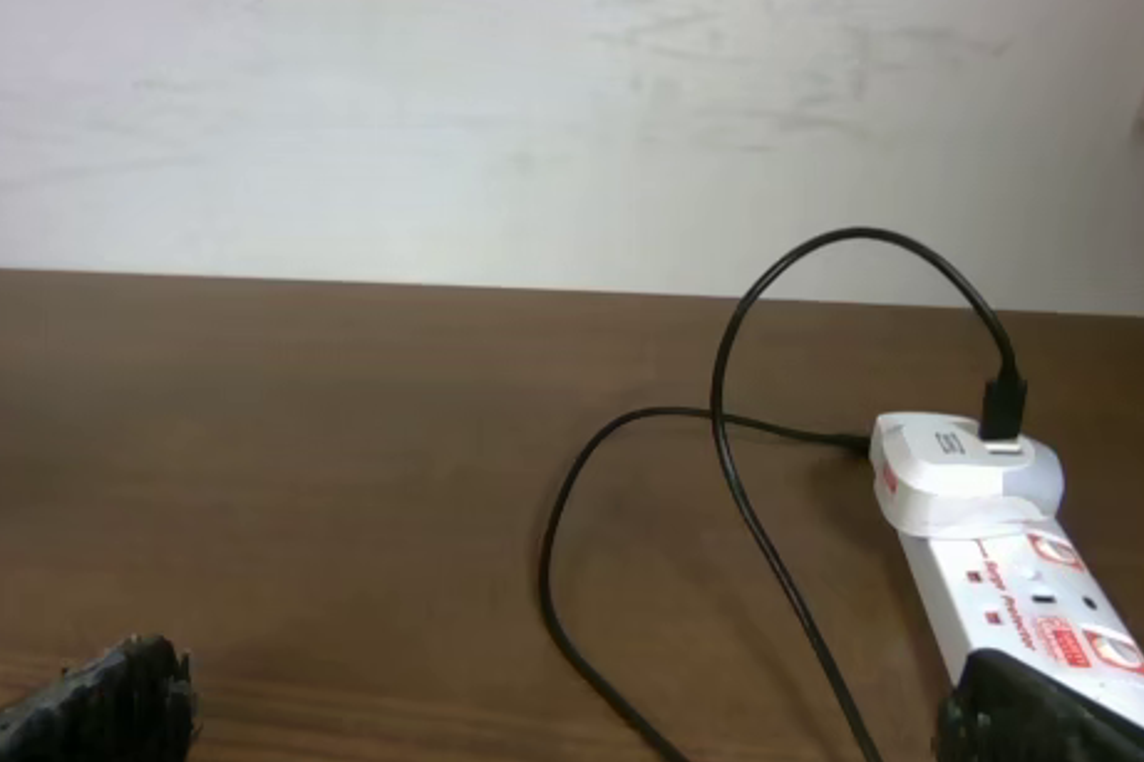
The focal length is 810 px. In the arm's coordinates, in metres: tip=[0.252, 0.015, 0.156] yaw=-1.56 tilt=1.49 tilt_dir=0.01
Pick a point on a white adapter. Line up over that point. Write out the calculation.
White adapter: pixel (969, 492)
Spot straight below the gripper: below the image
Gap right in the image ≈ 0.160 m
Gap up in the image ≈ 0.201 m
Image right, in the arm's axes = (cos(yaw), sin(yaw)) = (cos(-1.56), sin(-1.56)) = (0.011, -1.000)
Image up, in the arm's axes = (-sin(yaw), cos(yaw)) = (1.000, 0.011)
Move = gap right · image right + gap up · image up = 0.160 · (0.011, -1.000) + 0.201 · (1.000, 0.011) = (0.203, -0.158) m
New position = tip + move = (0.252, 0.015) + (0.203, -0.158) = (0.455, -0.143) m
Length of the move = √(0.203² + (-0.158)²) = 0.257 m
Lined up already (within 0.02 m)? 0.257 ≥ 0.02, so no
